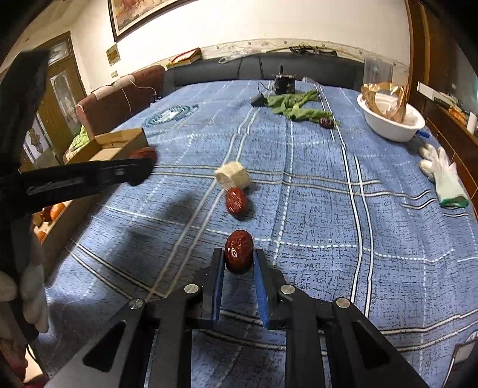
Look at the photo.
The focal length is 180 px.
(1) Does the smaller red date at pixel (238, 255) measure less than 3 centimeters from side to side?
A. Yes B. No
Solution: A
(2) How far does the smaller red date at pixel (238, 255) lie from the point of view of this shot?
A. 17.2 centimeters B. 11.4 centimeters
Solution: B
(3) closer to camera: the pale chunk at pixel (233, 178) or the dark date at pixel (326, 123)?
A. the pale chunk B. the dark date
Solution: A
